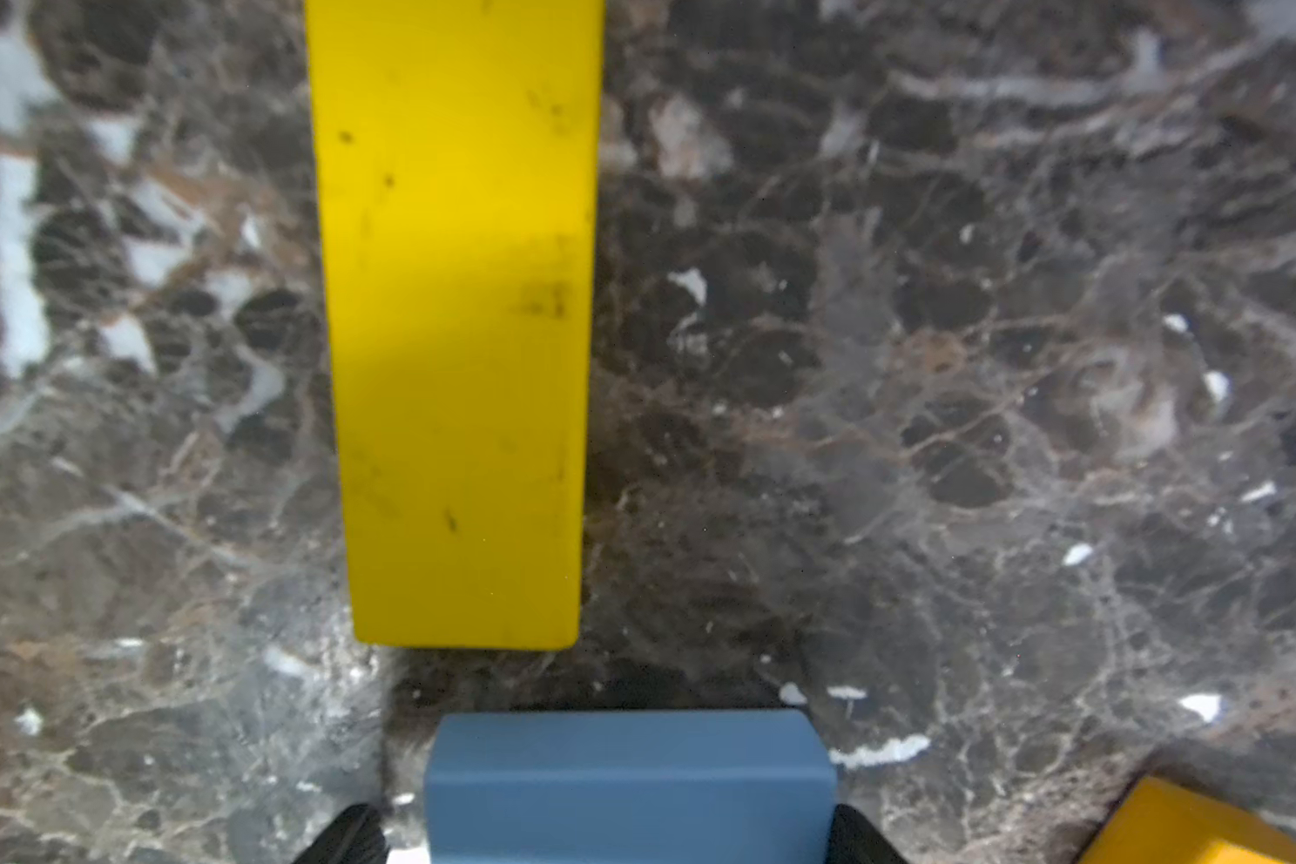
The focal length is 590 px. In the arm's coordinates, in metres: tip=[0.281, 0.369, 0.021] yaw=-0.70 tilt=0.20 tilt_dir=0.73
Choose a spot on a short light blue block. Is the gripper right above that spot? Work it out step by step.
Short light blue block: at (629, 822)
Where the gripper would land: (600, 821)
Offset right in the image ~ 0.002 m
Offset up in the image ~ 0.013 m
Image right, in the arm's axes = (cos(yaw), sin(yaw)) = (cos(-0.70), sin(-0.70)) = (0.765, -0.644)
Image up, in the arm's axes = (-sin(yaw), cos(yaw)) = (0.644, 0.765)
Move = offset right * image right + offset up * image up = 0.002 * (0.765, -0.644) + 0.013 * (0.644, 0.765) = (0.010, 0.009) m
Goal = tip + move = (0.281, 0.369) + (0.010, 0.009) = (0.291, 0.378) m
Distance to move = sqrt(0.010**2 + 0.009**2) = 0.013 m
Lined up (within 0.02 m)? 0.013 < 0.02, so yes
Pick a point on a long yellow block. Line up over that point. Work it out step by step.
Long yellow block: at (457, 298)
Where the gripper would land: (600, 821)
Offset right in the image ~ -0.016 m
Offset up in the image ~ 0.075 m
Image right, in the arm's axes = (cos(yaw), sin(yaw)) = (cos(-0.70), sin(-0.70)) = (0.765, -0.644)
Image up, in the arm's axes = (-sin(yaw), cos(yaw)) = (0.644, 0.765)
Move = offset right * image right + offset up * image up = -0.016 * (0.765, -0.644) + 0.075 * (0.644, 0.765) = (0.036, 0.068) m
Goal = tip + move = (0.281, 0.369) + (0.036, 0.068) = (0.317, 0.437) m
Distance to move = sqrt(0.036**2 + 0.068**2) = 0.077 m
Lined up already (within 0.02 m)? 0.077 >= 0.02, so no
